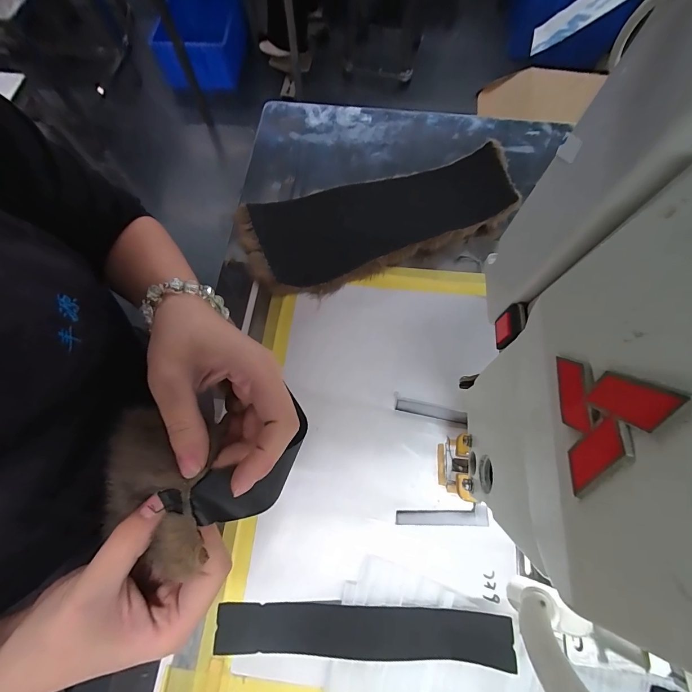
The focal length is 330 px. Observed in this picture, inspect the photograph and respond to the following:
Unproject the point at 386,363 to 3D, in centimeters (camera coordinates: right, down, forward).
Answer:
(3.6, 1.6, 29.7)

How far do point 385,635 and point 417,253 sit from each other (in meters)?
0.309

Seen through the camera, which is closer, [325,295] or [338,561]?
[338,561]

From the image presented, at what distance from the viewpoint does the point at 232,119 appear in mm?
1554

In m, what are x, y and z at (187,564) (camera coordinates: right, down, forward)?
(-0.077, 0.105, 0.158)

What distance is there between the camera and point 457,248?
333 millimetres

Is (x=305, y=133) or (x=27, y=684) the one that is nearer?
(x=27, y=684)

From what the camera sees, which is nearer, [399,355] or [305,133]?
[399,355]

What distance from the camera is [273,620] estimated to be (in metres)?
0.236

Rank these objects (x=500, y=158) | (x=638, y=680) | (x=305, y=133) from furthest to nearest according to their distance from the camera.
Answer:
(x=305, y=133) > (x=500, y=158) > (x=638, y=680)

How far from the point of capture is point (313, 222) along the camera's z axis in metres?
0.346

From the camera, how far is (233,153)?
1.649m

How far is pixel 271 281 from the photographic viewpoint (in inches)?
11.12

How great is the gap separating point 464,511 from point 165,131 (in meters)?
2.217

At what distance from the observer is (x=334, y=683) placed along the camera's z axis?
0.726ft

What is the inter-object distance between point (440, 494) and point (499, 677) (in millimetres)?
113

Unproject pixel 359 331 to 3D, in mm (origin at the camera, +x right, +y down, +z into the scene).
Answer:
(12, -13, 308)

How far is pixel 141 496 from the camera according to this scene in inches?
7.19

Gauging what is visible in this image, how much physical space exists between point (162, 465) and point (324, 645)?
176 mm

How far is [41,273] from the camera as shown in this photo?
0.673ft

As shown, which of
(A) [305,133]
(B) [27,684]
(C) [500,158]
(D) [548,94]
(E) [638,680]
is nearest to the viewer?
(B) [27,684]

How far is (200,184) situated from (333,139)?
5.986 feet

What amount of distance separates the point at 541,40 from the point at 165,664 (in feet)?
7.141
